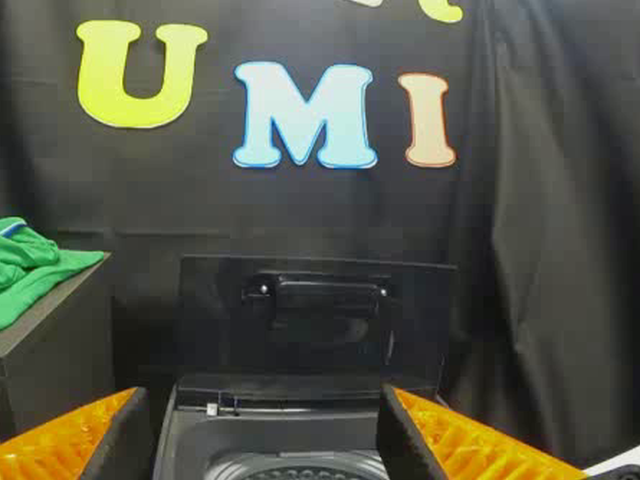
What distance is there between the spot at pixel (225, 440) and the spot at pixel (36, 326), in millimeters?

Roughly 348 millimeters in a straight line.

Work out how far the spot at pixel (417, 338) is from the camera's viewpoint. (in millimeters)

Depth: 624 millimeters.

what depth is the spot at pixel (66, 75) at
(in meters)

I'd estimate 0.94 meters.

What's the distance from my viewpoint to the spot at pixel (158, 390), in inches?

It's 42 inches away.

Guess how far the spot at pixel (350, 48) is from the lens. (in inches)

The spot at pixel (350, 48) sits about 47 inches away.

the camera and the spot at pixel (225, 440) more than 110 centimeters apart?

no

